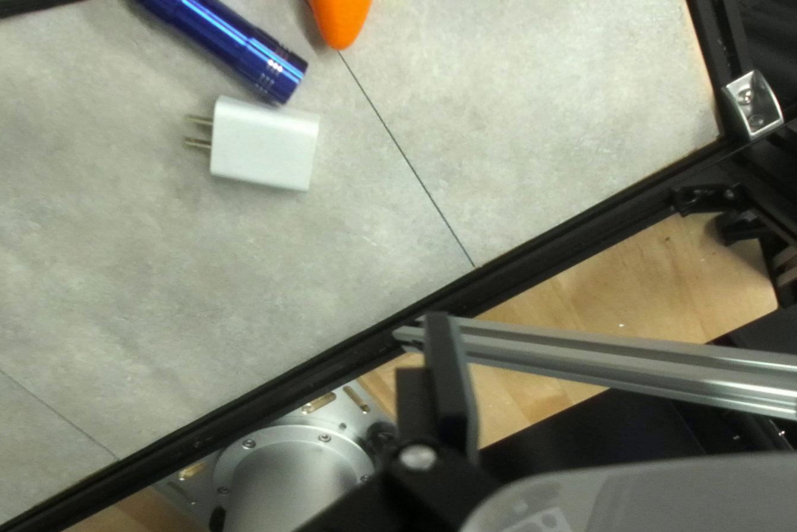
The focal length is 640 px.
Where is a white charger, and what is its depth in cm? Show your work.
Location: (260, 145)
Edge pixels: (243, 180), (257, 105)
Size in the image = √((257 − 243)² + (180 − 105)²) = 76 px
Actual size ≈ 3.9 cm
Depth = focal length × actual size / size in the image = 640 × 3.9 / 76 = 32.8 cm
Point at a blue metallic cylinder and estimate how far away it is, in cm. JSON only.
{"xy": [272, 67], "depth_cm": 30.9}
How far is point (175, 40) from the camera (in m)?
0.318
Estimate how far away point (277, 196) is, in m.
0.369
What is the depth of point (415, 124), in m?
0.350
